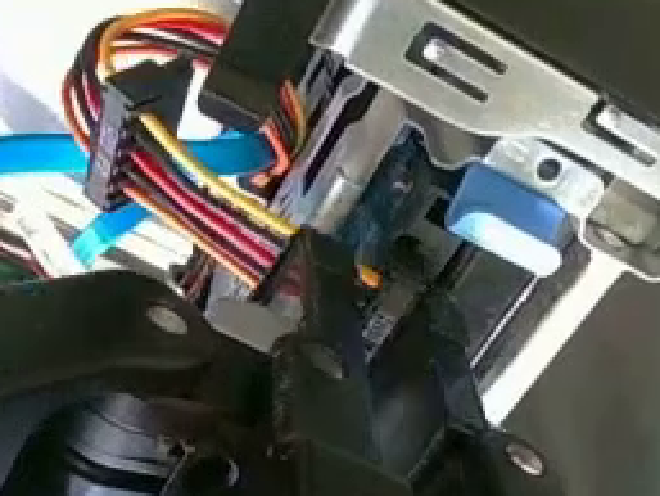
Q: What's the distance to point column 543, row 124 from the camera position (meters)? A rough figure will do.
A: 0.13 m
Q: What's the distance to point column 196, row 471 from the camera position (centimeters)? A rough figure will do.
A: 11 cm
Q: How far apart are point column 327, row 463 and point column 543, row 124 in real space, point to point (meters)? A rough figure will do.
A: 0.06 m
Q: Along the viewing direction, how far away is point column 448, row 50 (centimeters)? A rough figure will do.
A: 13 cm
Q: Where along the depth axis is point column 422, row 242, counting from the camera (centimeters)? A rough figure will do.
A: 16 cm
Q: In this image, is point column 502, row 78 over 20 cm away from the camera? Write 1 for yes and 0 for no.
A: 0
